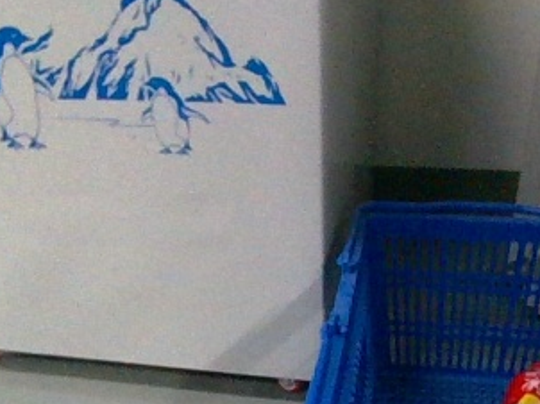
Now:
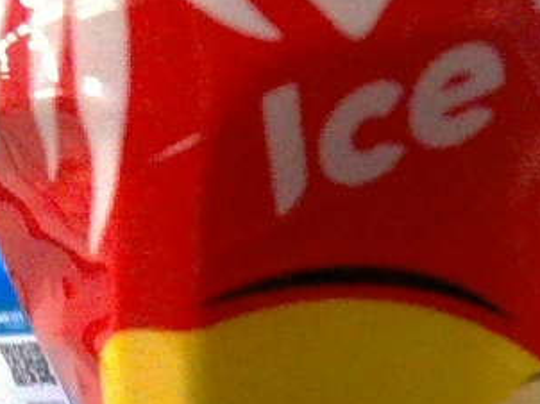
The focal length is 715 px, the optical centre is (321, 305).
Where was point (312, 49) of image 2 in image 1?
out of view
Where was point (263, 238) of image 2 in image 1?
out of view
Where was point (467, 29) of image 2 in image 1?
out of view
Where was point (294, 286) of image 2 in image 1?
out of view
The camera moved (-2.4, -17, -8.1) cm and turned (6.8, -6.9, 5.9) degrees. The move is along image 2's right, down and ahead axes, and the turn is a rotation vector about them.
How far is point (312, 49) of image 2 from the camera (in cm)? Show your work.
In image 1: out of view, so can't triangulate
Estimated depth ≈ 4.8 cm
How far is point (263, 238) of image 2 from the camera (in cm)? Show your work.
In image 1: out of view, so can't triangulate
Estimated depth ≈ 5.2 cm
